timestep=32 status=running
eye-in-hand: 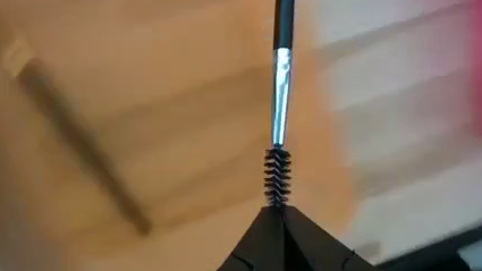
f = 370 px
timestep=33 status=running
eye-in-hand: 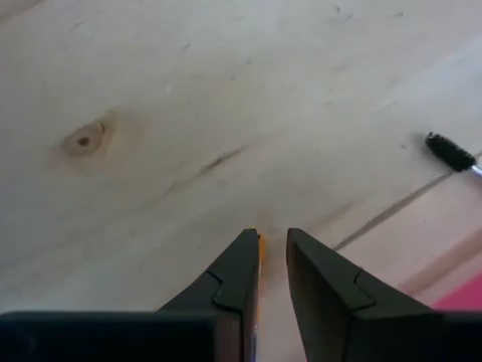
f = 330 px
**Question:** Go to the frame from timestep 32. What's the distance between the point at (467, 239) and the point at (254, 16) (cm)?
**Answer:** 27.2

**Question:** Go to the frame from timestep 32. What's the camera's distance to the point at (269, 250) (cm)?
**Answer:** 7.5

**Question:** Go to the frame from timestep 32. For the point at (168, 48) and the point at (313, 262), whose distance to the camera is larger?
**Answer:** point at (168, 48)

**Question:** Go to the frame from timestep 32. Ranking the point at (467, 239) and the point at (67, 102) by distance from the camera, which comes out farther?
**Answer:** point at (467, 239)

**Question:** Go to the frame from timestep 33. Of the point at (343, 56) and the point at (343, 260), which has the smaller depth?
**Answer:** point at (343, 260)

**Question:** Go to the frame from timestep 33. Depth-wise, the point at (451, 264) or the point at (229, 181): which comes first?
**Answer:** point at (229, 181)

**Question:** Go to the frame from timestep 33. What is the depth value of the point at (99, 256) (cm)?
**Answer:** 10.4

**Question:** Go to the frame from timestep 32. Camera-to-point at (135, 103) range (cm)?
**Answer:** 23.6

